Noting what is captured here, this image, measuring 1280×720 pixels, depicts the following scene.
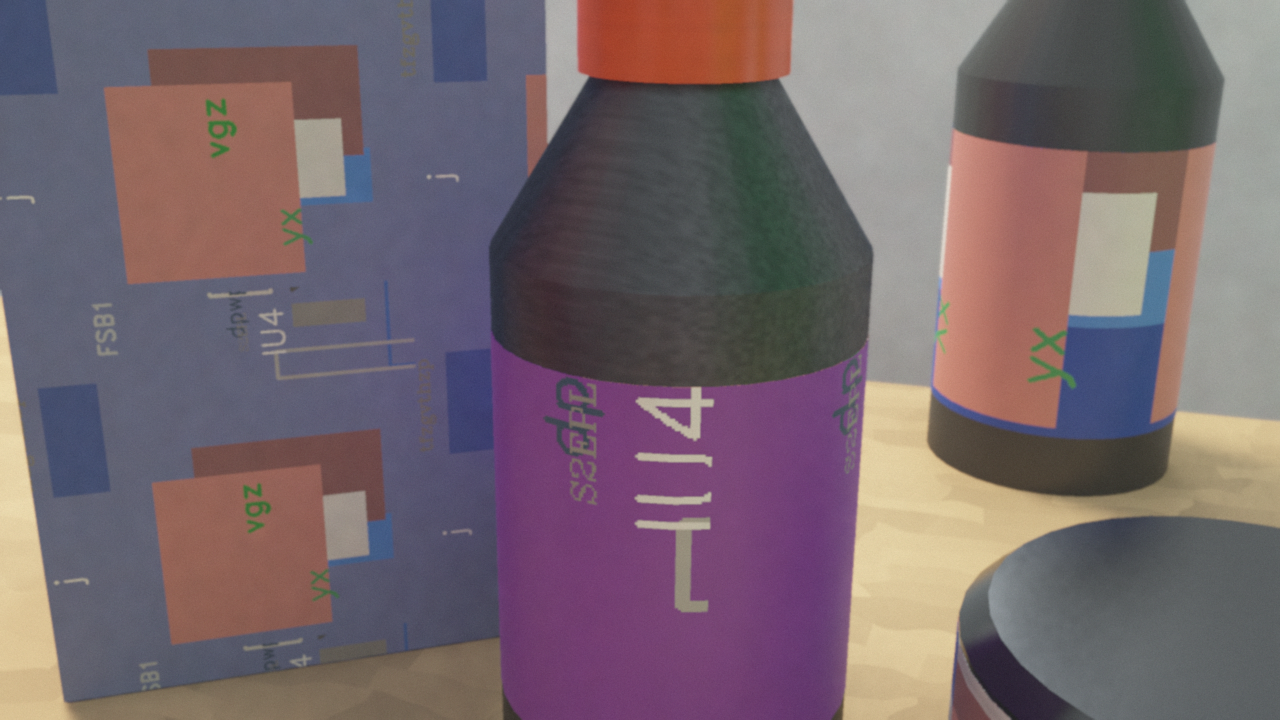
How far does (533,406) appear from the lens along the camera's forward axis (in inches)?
7.15

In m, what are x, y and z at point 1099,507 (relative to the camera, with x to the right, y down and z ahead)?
(0.108, 0.035, 0.311)

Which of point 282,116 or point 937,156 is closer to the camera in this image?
point 282,116

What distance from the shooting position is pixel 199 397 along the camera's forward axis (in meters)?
0.221

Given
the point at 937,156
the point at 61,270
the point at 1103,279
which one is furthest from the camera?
the point at 937,156

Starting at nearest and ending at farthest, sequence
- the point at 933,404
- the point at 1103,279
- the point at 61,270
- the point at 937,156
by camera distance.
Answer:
the point at 61,270
the point at 1103,279
the point at 933,404
the point at 937,156

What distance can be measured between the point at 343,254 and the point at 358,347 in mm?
17

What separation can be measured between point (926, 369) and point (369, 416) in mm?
562

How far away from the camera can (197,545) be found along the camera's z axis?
0.229 m

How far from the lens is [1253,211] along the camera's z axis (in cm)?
67.9

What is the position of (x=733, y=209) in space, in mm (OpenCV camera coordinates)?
(12, -19, 171)

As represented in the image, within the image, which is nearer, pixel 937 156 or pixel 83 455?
pixel 83 455

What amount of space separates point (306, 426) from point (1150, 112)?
0.625 ft

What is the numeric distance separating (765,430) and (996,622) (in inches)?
1.89

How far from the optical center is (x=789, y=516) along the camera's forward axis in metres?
0.182

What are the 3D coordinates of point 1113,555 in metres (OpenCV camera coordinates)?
(0.076, 0.031, 0.212)

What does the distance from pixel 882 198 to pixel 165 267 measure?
56.2cm

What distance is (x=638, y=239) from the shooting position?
0.556ft

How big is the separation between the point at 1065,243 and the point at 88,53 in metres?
0.206

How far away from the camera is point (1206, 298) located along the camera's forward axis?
2.291 ft

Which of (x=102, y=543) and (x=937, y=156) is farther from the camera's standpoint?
(x=937, y=156)

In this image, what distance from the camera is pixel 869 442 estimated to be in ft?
1.143

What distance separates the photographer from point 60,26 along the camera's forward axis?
0.197m
